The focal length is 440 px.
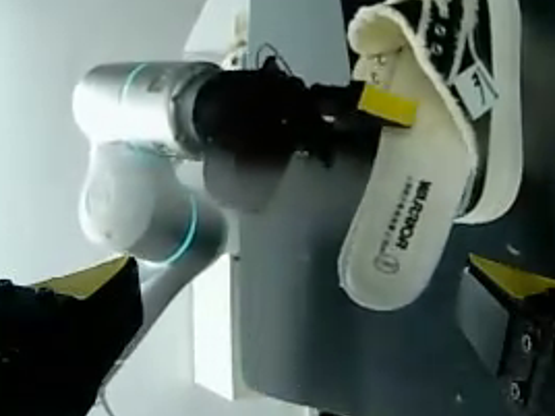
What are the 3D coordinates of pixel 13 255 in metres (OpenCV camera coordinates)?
(-0.969, 0.224, 1.408)

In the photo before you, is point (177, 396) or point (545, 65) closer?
point (545, 65)

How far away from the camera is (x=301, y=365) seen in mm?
576

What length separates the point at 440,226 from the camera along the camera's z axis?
26.8cm

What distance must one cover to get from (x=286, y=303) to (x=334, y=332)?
0.432ft

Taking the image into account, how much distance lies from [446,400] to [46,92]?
174.2 centimetres

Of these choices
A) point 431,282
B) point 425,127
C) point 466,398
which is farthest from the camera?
point 431,282

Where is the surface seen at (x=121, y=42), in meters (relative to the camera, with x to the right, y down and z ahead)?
(-0.695, -0.692, 1.722)

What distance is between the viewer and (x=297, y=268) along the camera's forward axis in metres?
0.61

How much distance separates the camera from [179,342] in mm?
1619

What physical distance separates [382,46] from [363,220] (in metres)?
0.14

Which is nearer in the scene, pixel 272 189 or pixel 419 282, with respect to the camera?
pixel 419 282

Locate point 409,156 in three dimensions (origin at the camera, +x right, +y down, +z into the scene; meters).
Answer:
(0.089, -0.034, 0.287)

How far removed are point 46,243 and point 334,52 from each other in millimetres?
1376

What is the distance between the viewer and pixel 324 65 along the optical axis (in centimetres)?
51.0

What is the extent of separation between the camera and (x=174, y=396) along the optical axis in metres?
1.56

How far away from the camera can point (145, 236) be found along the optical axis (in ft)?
1.41

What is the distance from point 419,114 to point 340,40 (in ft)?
0.94

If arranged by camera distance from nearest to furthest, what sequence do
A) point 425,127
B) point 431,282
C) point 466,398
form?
1. point 425,127
2. point 466,398
3. point 431,282

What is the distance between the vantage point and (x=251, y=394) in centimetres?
123.5

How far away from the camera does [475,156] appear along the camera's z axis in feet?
0.89

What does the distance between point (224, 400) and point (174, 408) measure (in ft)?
0.66

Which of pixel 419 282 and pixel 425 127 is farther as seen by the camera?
pixel 425 127
